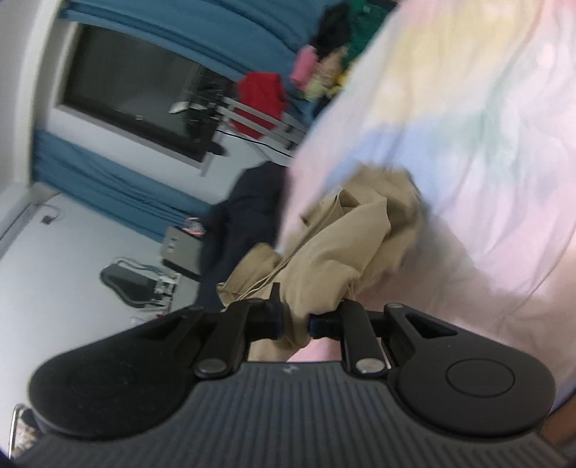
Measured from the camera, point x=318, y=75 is 123.3 centimetres away.
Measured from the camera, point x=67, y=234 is 187.7 centimetres away.
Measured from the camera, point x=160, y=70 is 168.0 centimetres away.
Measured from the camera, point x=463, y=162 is 28.0 centimetres away.
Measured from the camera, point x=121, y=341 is 6.2 centimetres away.
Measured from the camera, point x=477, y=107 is 27.2 centimetres away.
